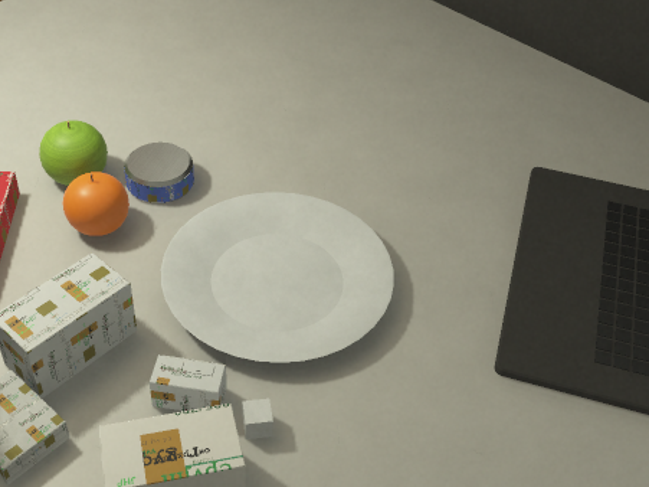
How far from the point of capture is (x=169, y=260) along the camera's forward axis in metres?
0.972

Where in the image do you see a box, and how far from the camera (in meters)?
(173,467), 0.729 meters

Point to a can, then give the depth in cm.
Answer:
(159,172), 105.5 cm

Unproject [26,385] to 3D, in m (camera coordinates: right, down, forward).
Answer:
(-0.288, 0.137, 0.832)

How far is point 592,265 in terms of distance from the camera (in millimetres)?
1018

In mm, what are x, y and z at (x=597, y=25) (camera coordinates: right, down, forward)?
(392, -314, 1273)

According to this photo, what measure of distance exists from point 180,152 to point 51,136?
0.158 metres

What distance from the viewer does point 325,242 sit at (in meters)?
1.027

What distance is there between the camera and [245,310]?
94.8 cm

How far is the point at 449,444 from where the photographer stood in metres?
0.849

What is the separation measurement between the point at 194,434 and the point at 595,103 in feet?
2.654

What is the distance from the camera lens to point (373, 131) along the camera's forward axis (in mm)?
1194

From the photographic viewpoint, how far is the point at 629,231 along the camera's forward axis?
1063 millimetres

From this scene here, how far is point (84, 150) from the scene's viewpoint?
1.033 metres
